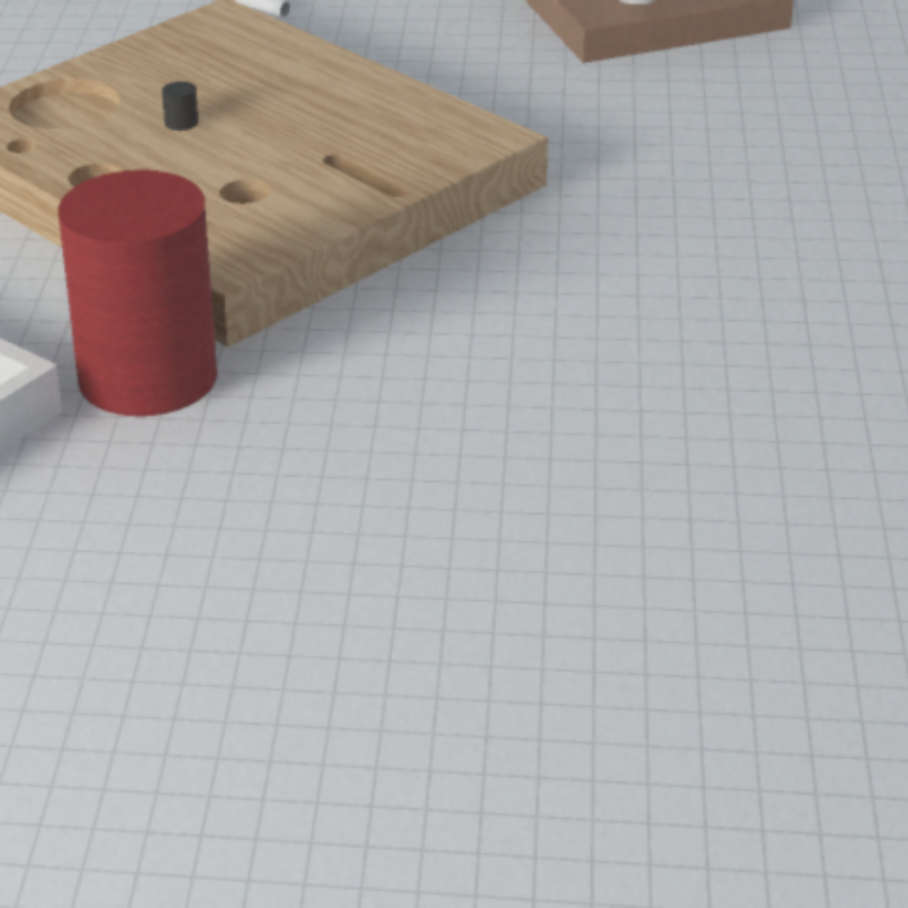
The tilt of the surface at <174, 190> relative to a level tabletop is 0 degrees.
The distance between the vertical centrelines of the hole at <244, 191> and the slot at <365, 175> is 44 mm.
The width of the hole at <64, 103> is 43 mm.
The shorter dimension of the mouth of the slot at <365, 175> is 9 mm.
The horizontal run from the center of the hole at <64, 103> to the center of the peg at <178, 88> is 50 mm.
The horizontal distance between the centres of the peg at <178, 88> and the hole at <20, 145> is 61 mm.
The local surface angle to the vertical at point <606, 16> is 89 degrees.
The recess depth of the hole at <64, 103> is 6 mm.
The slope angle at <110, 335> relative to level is 90 degrees.
